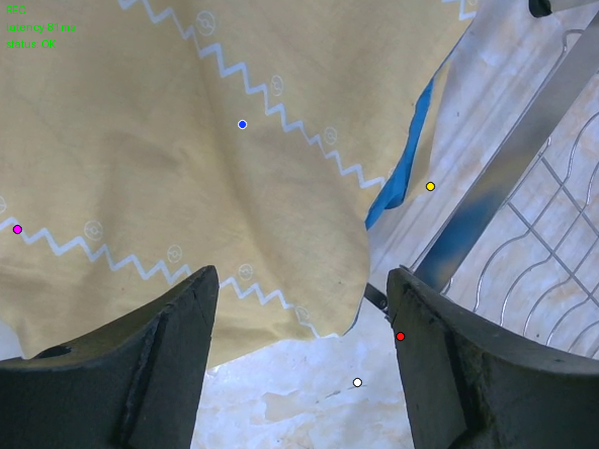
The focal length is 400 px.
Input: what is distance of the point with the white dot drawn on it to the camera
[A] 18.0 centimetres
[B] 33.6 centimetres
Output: B
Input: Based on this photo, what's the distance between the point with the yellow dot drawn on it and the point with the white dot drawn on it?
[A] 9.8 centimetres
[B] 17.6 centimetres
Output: B
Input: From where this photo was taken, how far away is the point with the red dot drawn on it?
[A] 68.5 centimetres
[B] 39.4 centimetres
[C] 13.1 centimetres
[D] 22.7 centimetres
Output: C
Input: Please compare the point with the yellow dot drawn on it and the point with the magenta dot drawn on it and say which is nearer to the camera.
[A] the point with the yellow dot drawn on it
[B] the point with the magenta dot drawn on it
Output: B
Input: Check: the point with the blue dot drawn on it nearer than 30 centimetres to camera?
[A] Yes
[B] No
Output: A
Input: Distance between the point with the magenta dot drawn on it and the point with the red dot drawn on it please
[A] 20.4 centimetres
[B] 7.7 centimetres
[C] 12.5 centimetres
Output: A
